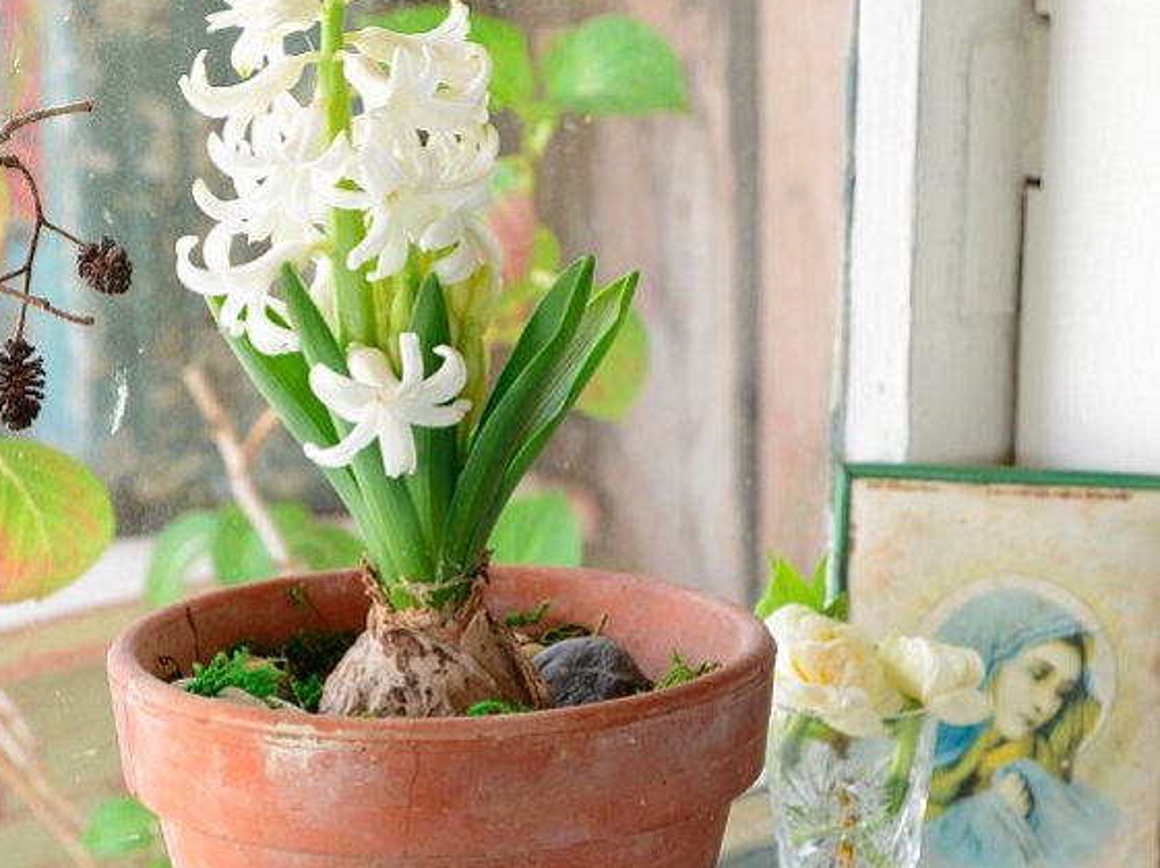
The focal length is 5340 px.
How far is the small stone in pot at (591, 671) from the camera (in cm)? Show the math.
Edges: (538, 680), (637, 663)
Real size ≈ 2.5 cm
Size in pixels = √((637 − 538)² + (680 − 663)²) = 100 px
Distance = focal length × real size ÷ size in pixels = 5340 × 2.5 ÷ 100 = 133.5 cm
